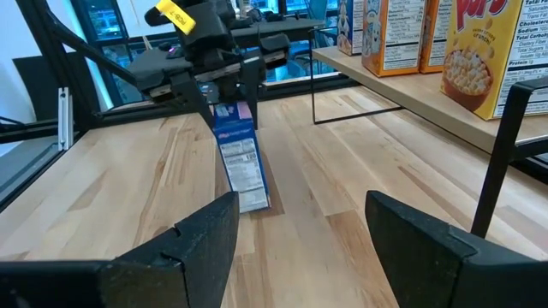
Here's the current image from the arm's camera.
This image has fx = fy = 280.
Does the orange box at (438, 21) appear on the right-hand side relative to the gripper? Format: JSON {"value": true}
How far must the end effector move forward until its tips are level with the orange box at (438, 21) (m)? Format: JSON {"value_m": 0.193}
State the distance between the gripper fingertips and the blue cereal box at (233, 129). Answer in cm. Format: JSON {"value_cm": 19.5}
